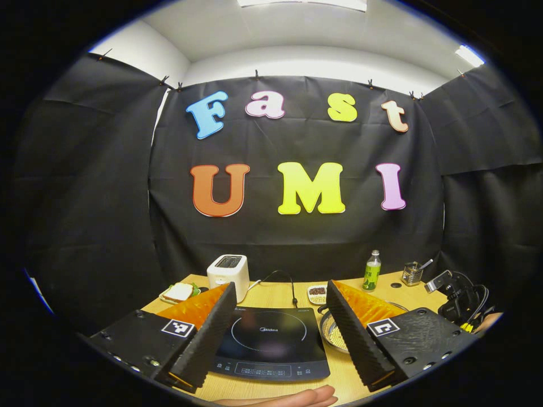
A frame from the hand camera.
Is it more than 130 centimeters from the camera to the point at (335, 146)? Write 1 for yes and 0 for no. 0
What's the 3D distance the point at (207, 237) to the point at (244, 131)? Round it. Use a full sentence. As the crow flies, the point at (207, 237) to the point at (244, 131) is 67 centimeters.
Tell me how far into the scene the point at (263, 133) sits, measured from the camera. Round it. Use a full sentence. The range from the camera to the point at (263, 133) is 91 centimeters.
Find the depth of the point at (270, 206). Round it. Use a full sentence. From the look of it, the point at (270, 206) is 90 centimeters from the camera.
How far into the scene is the point at (162, 228), counting from the camera? Round it. Use a full sentence. The distance from the camera to the point at (162, 228) is 87 centimeters.
